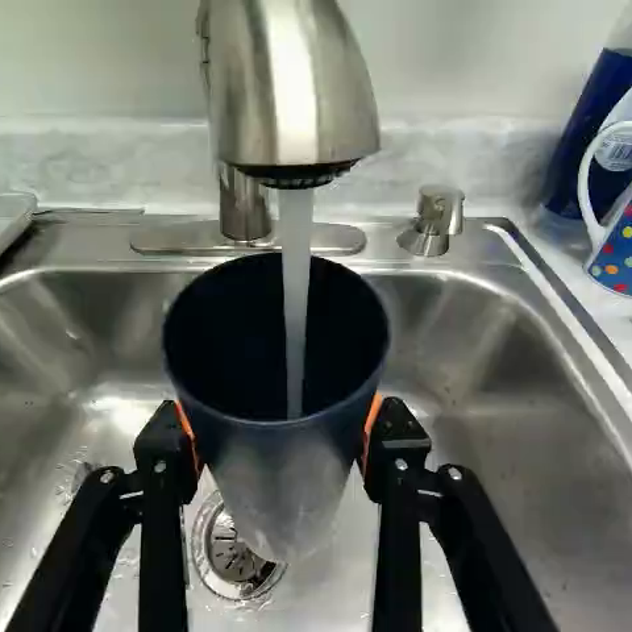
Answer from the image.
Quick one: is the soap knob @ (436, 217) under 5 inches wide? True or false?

true

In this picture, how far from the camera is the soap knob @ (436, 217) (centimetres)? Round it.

Roughly 31 centimetres from the viewpoint.

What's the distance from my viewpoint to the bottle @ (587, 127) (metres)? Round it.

Somewhere near 0.27 metres.

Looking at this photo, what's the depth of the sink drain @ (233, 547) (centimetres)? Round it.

Roughly 35 centimetres from the viewpoint.

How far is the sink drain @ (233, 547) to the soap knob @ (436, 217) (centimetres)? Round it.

That's roughly 41 centimetres.

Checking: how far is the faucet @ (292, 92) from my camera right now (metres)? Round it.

Depth: 0.08 metres.

